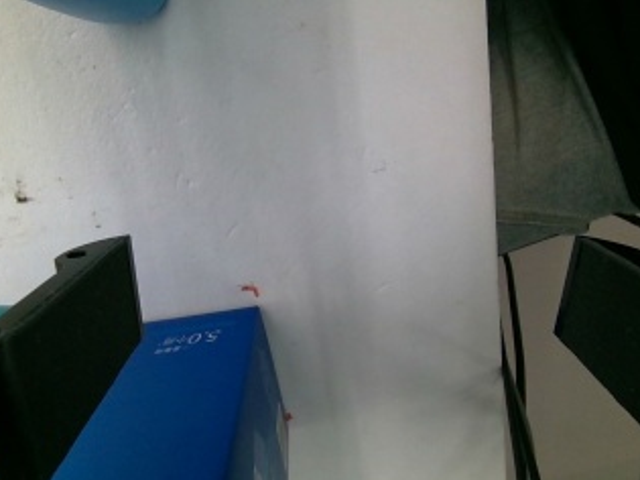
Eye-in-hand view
Tell me the distance between the point at (145, 238) and the blue box seen at (183, 405). A rough figure will do. Tell me briefly.
roughly 10 centimetres
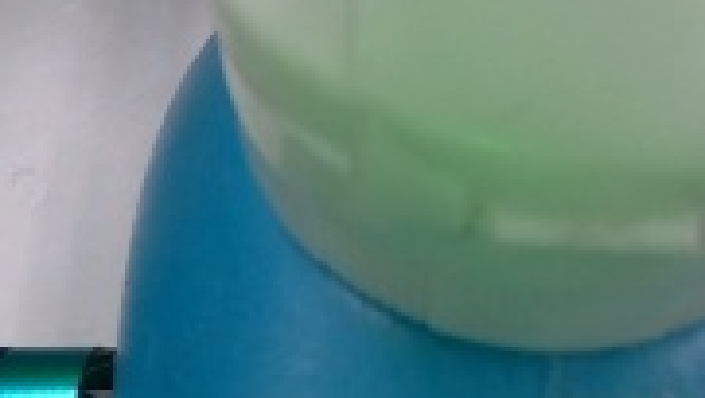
Tell me the distance between the point at (294, 294) and the point at (5, 396). A rough figure will do. Tell me briefly.
roughly 4 centimetres
